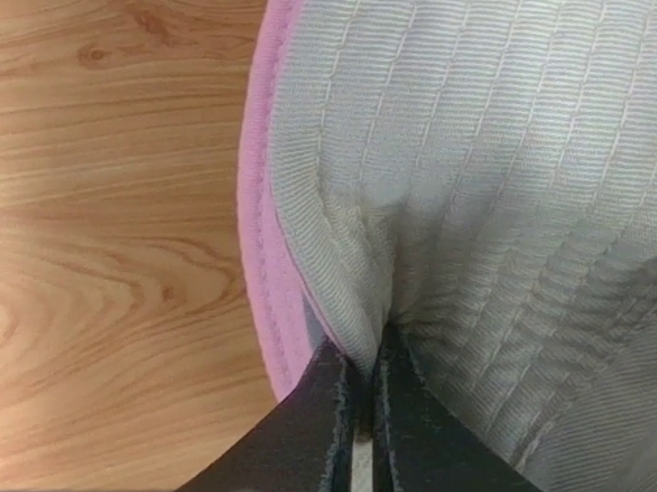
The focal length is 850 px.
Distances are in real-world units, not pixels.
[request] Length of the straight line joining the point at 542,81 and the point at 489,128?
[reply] 15 mm
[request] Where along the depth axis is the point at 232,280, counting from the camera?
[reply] 269 mm
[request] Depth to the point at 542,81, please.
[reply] 161 mm
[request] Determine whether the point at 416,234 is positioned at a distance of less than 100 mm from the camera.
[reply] no
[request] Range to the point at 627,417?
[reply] 169 mm
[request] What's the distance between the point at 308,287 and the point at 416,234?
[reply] 31 mm
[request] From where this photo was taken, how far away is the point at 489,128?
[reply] 158 mm
